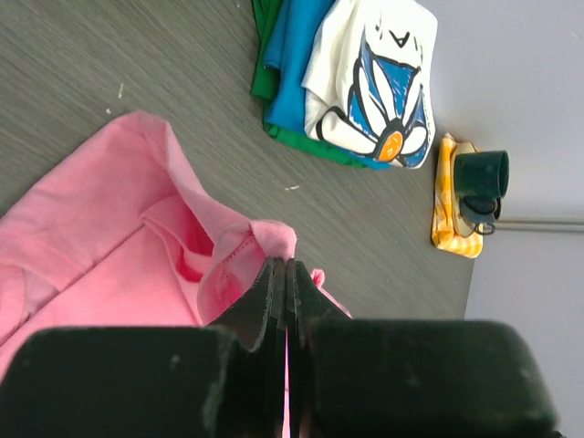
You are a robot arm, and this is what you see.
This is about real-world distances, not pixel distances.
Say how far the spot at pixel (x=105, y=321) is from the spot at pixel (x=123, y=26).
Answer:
19.9 cm
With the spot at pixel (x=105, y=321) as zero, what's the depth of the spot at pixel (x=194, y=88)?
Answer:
4.9 cm
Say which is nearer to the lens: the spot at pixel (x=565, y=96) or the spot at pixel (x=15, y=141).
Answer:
the spot at pixel (x=15, y=141)
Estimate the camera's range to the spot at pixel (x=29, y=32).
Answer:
20.2 cm
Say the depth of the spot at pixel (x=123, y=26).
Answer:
24.1 cm
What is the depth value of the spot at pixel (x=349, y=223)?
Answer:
45.8 cm
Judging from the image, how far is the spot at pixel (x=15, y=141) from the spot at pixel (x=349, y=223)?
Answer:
34.9 cm
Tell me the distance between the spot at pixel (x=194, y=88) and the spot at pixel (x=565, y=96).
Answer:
59.6 cm
